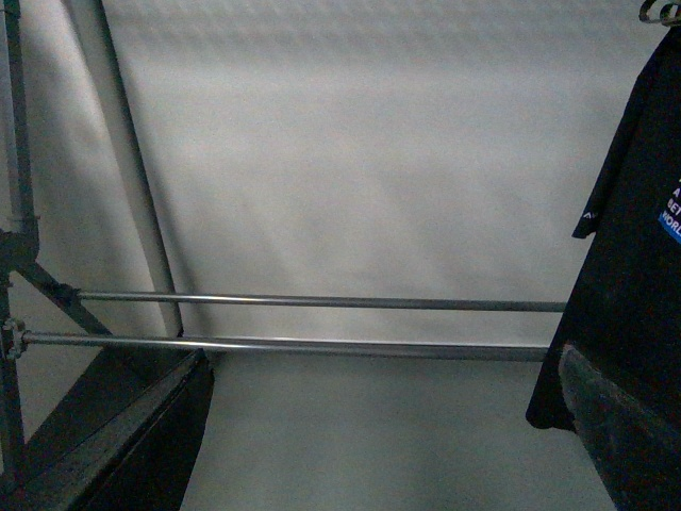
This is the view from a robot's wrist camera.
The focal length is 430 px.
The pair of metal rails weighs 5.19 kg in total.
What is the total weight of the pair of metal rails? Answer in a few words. 5.19 kg
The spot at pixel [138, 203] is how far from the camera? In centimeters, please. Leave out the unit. 135.9
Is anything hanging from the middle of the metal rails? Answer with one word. No
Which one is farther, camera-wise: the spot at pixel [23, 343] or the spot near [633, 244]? spot at pixel [23, 343]
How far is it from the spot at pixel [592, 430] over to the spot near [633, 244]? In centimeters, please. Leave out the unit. 68.8
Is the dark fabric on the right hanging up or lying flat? The dark fabric is hanging up.
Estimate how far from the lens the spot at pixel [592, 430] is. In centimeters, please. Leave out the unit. 8.8
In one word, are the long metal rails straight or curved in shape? Straight
